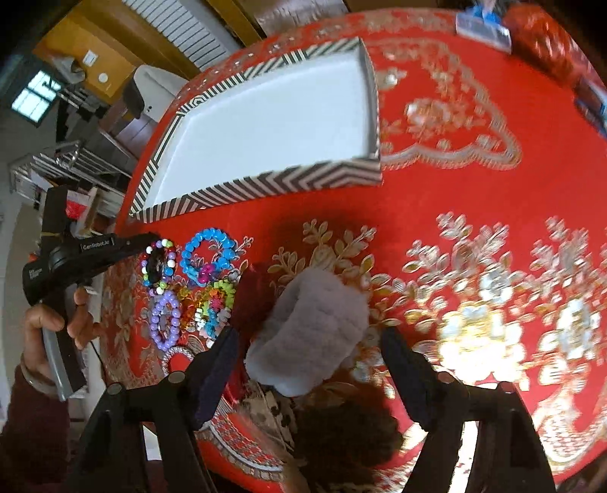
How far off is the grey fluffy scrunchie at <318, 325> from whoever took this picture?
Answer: 11 centimetres
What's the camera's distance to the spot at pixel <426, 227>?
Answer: 15 centimetres
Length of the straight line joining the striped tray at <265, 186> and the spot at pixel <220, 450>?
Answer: 25 centimetres
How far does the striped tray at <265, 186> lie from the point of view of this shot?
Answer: 18 centimetres
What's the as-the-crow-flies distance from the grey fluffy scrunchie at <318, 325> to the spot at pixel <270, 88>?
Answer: 33 centimetres
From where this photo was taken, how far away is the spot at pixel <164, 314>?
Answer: 23 centimetres
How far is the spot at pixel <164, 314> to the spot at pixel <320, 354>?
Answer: 20 centimetres
